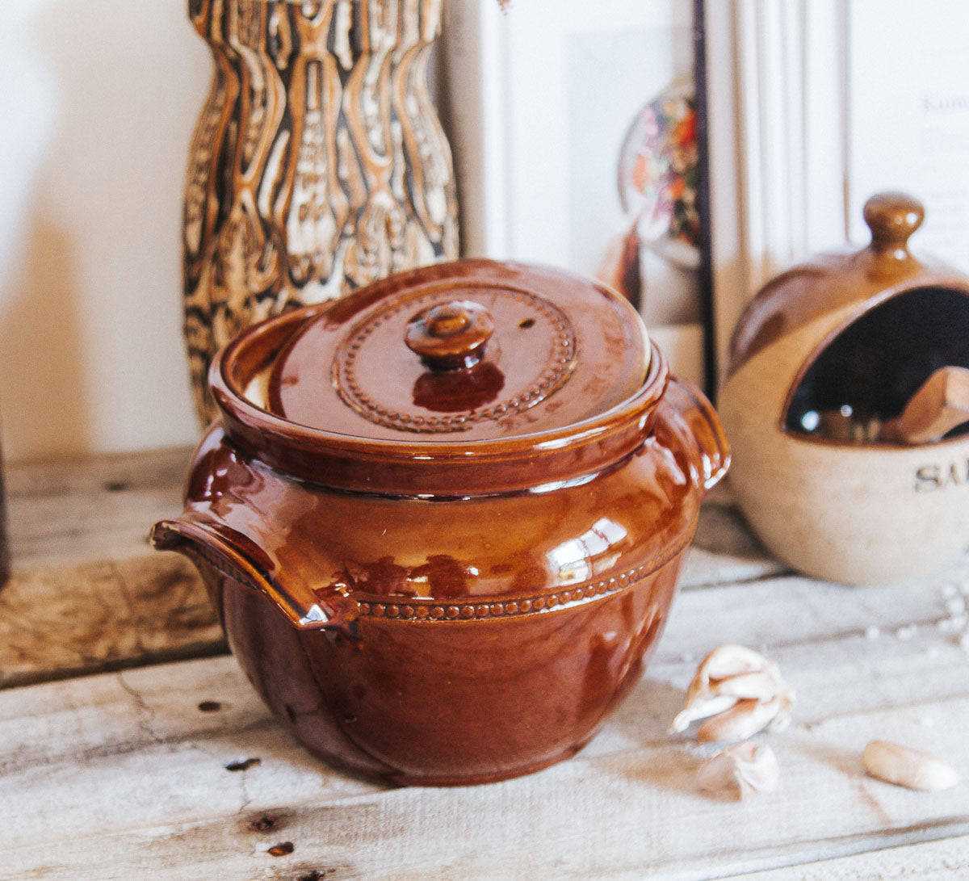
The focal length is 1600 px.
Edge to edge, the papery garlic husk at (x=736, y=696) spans 5 cm.
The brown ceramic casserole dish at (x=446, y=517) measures 22 cm across.
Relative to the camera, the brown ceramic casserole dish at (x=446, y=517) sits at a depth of 62 cm.
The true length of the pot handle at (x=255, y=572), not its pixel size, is 9 cm.
